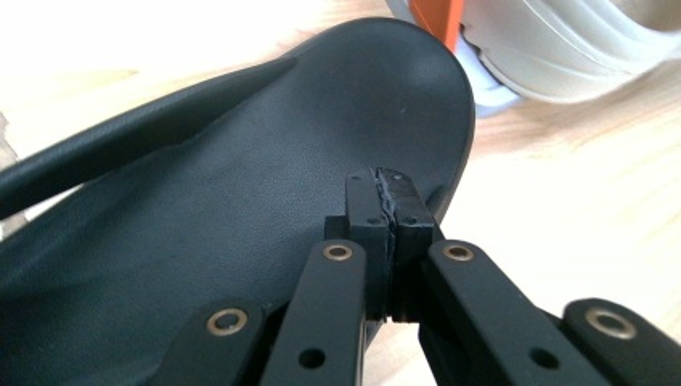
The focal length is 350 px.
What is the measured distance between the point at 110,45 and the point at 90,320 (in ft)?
0.375

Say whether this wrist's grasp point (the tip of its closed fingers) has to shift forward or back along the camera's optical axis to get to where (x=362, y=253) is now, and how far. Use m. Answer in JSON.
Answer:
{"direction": "back", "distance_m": 0.039}

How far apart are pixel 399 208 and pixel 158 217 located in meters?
0.083

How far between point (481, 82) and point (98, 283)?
0.610 ft

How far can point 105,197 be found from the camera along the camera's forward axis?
0.376 feet

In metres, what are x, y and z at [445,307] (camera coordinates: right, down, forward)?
(0.020, 0.022, 0.066)

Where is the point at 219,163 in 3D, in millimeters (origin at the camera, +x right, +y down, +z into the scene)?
(-47, -12, 135)

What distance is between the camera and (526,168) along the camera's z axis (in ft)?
0.614

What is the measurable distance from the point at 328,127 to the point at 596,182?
6.23 inches

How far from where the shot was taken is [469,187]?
6.86 inches

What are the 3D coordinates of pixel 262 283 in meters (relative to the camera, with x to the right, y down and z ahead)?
(-0.027, 0.031, 0.120)

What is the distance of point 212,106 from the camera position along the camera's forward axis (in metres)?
0.134

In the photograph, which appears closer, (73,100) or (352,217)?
(352,217)

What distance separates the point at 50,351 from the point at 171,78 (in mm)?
109

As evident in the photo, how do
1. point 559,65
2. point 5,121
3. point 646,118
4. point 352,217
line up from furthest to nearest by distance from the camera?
1. point 646,118
2. point 559,65
3. point 5,121
4. point 352,217

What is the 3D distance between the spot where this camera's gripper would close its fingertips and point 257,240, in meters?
0.043

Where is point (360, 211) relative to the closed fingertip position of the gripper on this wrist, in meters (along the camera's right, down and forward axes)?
(-0.005, -0.003, -0.027)

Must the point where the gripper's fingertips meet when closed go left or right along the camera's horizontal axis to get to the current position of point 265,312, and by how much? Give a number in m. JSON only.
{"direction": "left", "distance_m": 0.023}

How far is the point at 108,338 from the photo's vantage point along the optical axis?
0.098m

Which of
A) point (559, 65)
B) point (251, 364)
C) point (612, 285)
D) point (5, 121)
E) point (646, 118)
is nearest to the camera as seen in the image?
point (251, 364)

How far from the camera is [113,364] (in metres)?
0.097

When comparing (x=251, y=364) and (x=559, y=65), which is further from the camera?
(x=559, y=65)

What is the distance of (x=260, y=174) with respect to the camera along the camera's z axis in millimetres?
140

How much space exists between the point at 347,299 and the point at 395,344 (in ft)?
0.313

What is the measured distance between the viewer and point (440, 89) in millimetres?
171

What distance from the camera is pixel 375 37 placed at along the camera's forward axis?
170mm

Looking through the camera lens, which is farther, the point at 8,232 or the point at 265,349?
the point at 8,232
